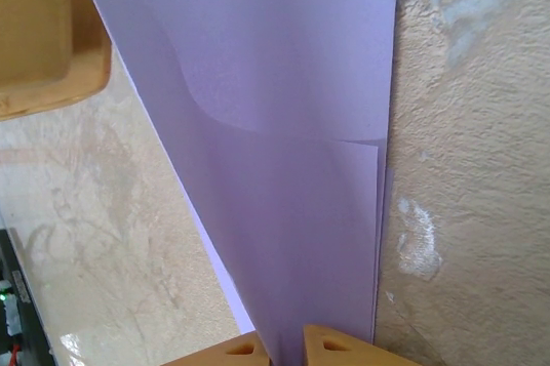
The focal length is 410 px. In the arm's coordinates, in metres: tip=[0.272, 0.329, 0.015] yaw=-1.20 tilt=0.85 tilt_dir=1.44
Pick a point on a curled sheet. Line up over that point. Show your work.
Curled sheet: pixel (257, 57)
Going straight down, the gripper lands at: (290, 345)
Error right in the image: about -0.006 m
Error up in the image: about 0.065 m
Image right, in the arm's axes = (cos(yaw), sin(yaw)) = (cos(-1.20), sin(-1.20)) = (0.362, -0.932)
Image up, in the arm's axes = (-sin(yaw), cos(yaw)) = (0.932, 0.362)
Move = error right * image right + error up * image up = -0.006 * (0.362, -0.932) + 0.065 * (0.932, 0.362) = (0.058, 0.029) m
Target = tip + move = (0.272, 0.329) + (0.058, 0.029) = (0.330, 0.358) m
Distance to move = sqrt(0.058^2 + 0.029^2) = 0.065 m
Lined up already (within 0.02 m)? 0.065 >= 0.02, so no
